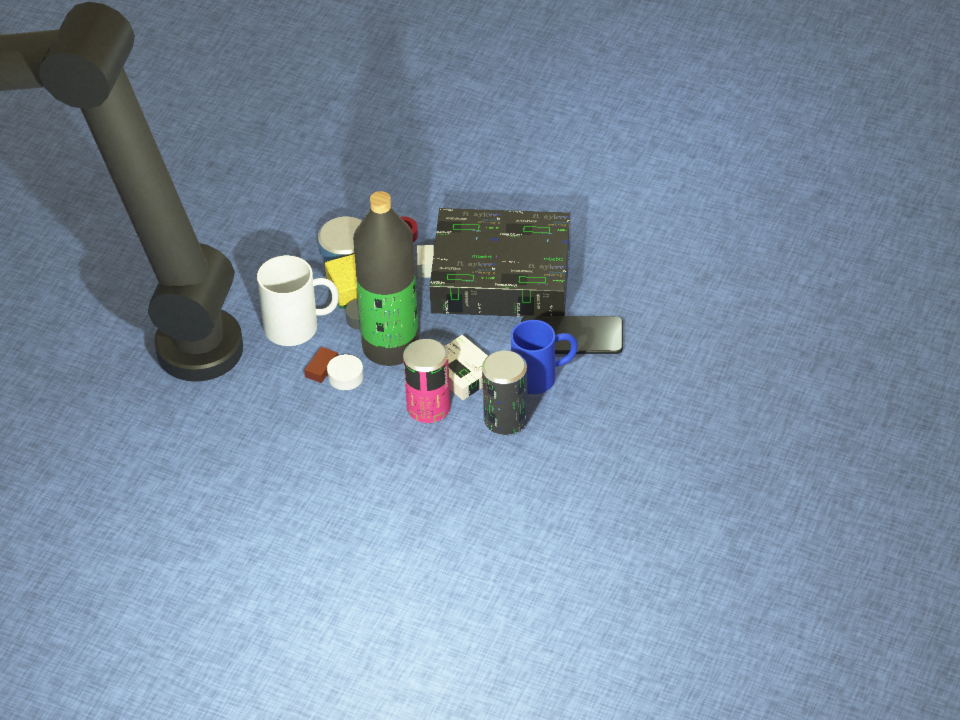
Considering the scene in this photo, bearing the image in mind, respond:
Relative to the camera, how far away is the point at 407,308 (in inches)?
165.72

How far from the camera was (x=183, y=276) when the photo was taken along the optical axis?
4147 millimetres

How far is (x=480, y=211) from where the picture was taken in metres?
4.421

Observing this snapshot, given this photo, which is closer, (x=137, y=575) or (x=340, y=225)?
(x=137, y=575)

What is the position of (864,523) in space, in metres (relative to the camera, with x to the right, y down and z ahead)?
(0.555, 0.236, 4.047)

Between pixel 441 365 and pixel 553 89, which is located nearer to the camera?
pixel 441 365

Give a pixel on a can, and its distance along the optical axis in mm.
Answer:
(427, 380), 4126 mm

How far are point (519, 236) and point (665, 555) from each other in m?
0.631

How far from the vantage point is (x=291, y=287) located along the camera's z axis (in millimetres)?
4337

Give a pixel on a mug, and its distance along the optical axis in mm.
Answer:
[290,300], 4245 mm

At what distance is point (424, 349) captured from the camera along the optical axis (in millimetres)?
4136

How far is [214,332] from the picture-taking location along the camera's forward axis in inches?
167.19

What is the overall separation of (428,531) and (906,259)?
3.014 ft

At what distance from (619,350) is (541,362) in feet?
0.509

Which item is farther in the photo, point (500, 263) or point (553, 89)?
point (553, 89)

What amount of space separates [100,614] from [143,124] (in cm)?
69.7

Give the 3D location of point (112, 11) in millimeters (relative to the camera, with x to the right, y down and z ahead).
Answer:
(-512, -485, 3906)

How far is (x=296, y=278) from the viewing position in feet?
14.172

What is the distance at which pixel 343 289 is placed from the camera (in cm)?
434.1
